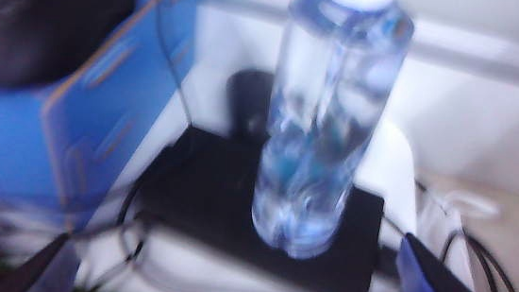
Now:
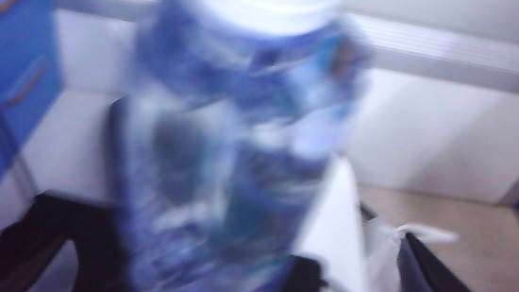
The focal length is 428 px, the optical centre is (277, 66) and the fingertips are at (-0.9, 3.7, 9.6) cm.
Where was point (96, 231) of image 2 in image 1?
[226, 152]
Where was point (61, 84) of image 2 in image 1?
[196, 59]
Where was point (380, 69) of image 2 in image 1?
[442, 66]
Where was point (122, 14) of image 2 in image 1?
[245, 10]
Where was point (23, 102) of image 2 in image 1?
[177, 64]
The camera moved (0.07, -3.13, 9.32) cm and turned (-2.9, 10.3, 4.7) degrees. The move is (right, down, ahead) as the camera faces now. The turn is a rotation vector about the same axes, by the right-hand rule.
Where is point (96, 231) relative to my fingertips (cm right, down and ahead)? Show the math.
Same point in image 1: (226, 152)
Lens distortion: small
With the camera's turn undone = (226, 152) rotated by (2.9, -10.3, -4.7) degrees = (153, 140)
Disparity in y = 140 − 231 = -91 px
Pixels from centre = 140 − 66 = 74 px
Depth = (focal length × move down − pixels from centre × move ahead) / disparity = (428 × (-3.13) − 74 × 9.32) / (-91) = (-1339.64 − 689.68) / (-91) = -2029.32 / (-91) = 22.3 cm
Right of the camera ≈ -9.3 cm
Down from the camera ≈ 8.5 cm
From the fingertips = (right, down, depth) − fingertips = (-9.3, 8.5, 22.3) − (-0.9, 3.7, 9.6) = (-8.4, 4.8, 12.7) cm
Between the fingers? no
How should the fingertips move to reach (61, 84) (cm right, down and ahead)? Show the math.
Same point in image 1: (196, 59)
Lens distortion: small
With the camera's turn undone = (196, 59) rotated by (2.9, -10.3, -4.7) degrees = (111, 47)
Disparity in x = 111 − 61 = 50 px
Pixels from centre = 111 − 277 = -166 px
Depth = (focal length × move right − pixels from centre × move ahead) / disparity = (428 × 0.07 − (-166) × 9.32) / 50 = (29.96 − (-1547.12)) / 50 = 1577.08 / 50 = 31.5 cm
Right of the camera ≈ -15.8 cm
Down from the camera ≈ 1.3 cm
From the fingertips = (right, down, depth) − fingertips = (-15.8, 1.3, 31.5) − (-0.9, 3.7, 9.6) = (-14.9, -2.4, 21.9) cm
Between the fingers? no
